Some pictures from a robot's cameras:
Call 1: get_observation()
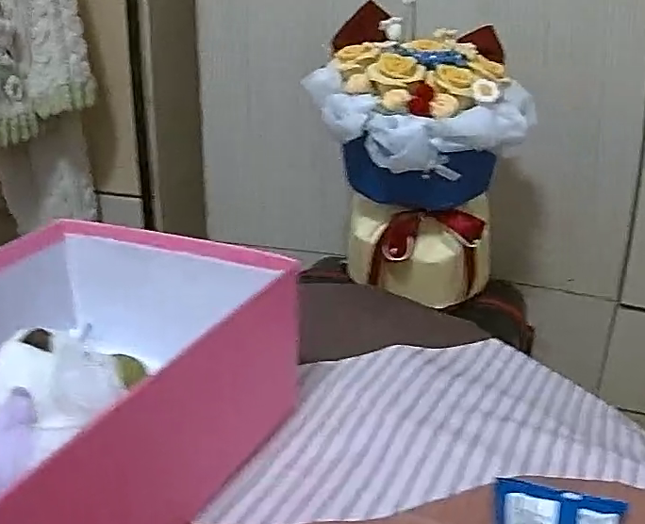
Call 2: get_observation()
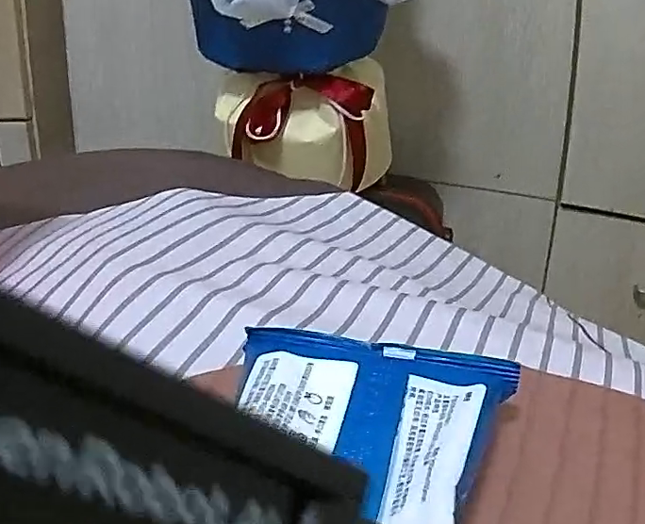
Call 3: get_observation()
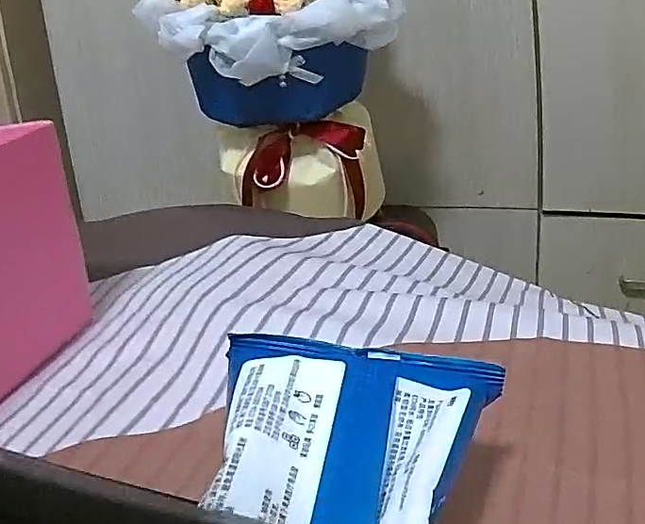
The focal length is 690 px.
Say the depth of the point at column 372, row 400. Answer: 17.1 cm
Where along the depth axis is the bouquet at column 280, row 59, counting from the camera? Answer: 70.1 cm
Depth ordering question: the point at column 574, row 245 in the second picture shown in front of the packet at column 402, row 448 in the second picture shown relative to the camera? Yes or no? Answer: no
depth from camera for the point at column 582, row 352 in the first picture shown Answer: 111.8 cm
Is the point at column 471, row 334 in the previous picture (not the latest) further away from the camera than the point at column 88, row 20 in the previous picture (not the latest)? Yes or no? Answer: no
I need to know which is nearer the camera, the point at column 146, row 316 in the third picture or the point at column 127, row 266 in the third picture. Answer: the point at column 146, row 316 in the third picture
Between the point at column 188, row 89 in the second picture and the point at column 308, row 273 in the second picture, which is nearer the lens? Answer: the point at column 308, row 273 in the second picture
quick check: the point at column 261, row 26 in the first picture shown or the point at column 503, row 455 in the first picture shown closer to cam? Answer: the point at column 503, row 455 in the first picture shown
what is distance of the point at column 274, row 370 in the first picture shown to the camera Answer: 44.6 cm
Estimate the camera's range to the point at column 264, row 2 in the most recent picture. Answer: 68.9 cm
